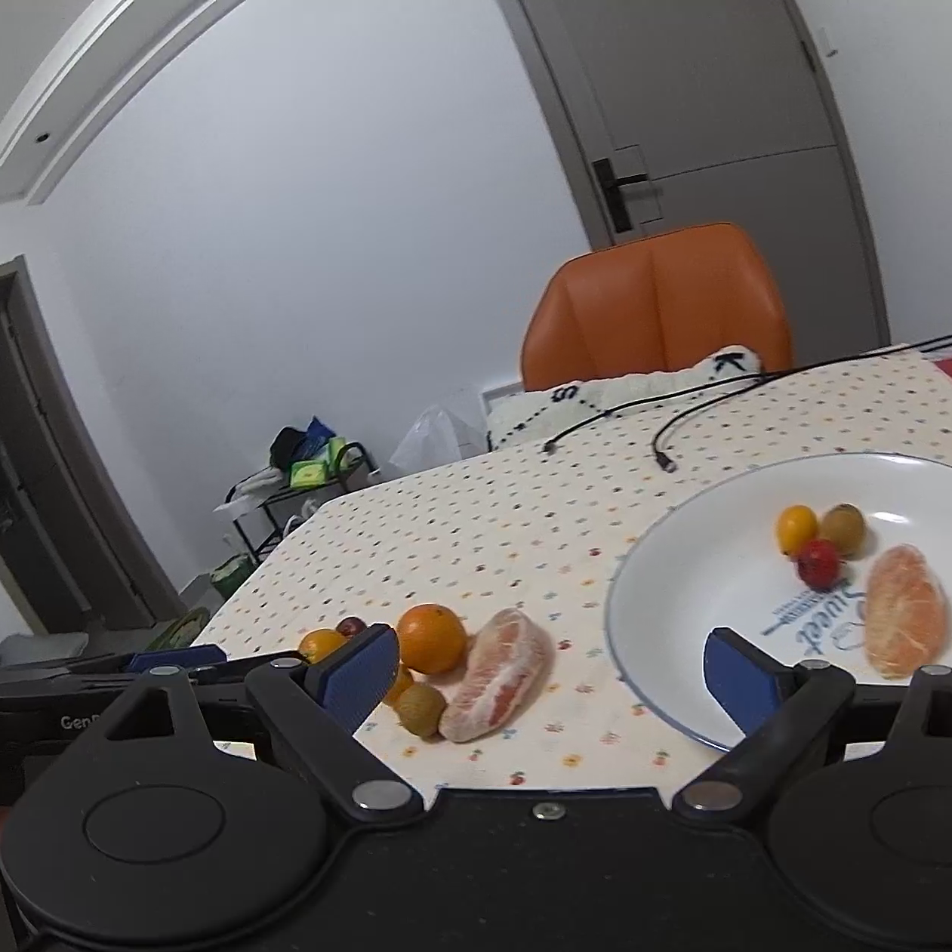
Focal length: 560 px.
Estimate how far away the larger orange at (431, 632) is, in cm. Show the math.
Real size: about 3.9 cm
Opposite edges: (426, 604), (438, 672)
Size in the image = sqrt((438 - 426)^2 + (672 - 604)^2) = 69 px
Distance from the camera = focal length * real size / size in the image = 560 * 3.9 / 69 = 31.7 cm
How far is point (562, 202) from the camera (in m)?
1.56
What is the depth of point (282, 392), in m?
1.99
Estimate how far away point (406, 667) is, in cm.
29.9
